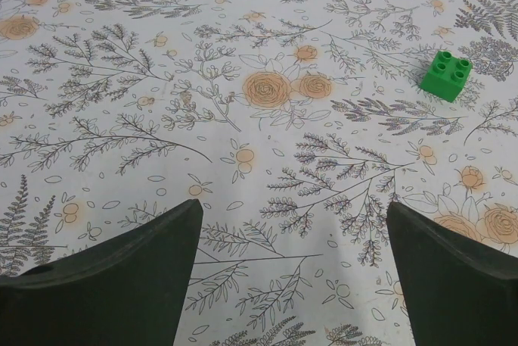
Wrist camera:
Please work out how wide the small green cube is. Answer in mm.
approximately 31 millimetres

